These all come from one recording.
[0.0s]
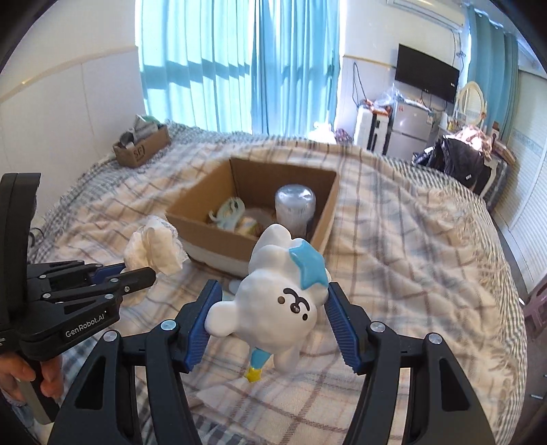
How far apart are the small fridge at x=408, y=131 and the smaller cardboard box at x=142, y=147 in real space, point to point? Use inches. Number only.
79.6

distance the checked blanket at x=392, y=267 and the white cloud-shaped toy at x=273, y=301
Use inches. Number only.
10.1

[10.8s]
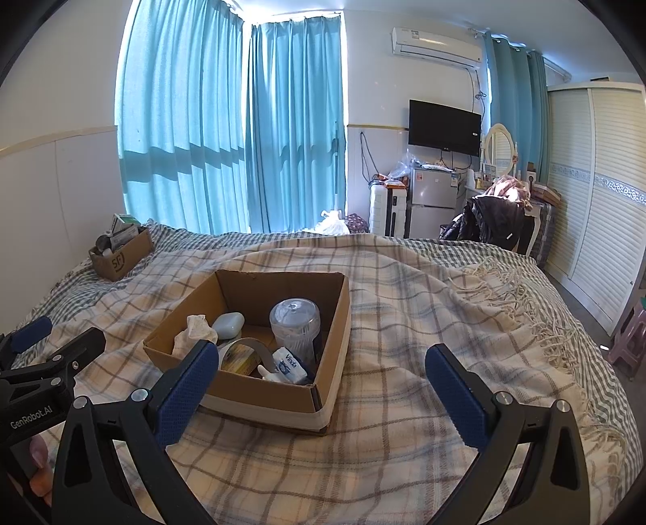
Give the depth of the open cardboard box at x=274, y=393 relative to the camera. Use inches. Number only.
7.7

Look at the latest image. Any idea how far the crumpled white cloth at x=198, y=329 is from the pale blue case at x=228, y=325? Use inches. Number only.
2.2

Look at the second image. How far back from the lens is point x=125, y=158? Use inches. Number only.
30.3

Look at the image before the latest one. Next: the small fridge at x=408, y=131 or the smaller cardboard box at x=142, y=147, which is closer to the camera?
smaller cardboard box

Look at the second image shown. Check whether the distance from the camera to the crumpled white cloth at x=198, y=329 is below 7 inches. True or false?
False.

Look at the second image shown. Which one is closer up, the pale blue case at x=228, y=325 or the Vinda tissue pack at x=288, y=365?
Vinda tissue pack

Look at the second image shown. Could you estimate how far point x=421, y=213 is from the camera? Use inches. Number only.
74.1

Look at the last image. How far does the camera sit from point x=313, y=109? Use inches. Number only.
78.9

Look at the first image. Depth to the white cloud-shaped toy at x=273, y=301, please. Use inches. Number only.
3.5

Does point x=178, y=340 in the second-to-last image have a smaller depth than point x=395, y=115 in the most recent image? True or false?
True.

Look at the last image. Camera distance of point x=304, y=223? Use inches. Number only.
99.3

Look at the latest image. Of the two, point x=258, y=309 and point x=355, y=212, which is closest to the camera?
point x=258, y=309

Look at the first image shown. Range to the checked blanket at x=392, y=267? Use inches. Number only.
10.8

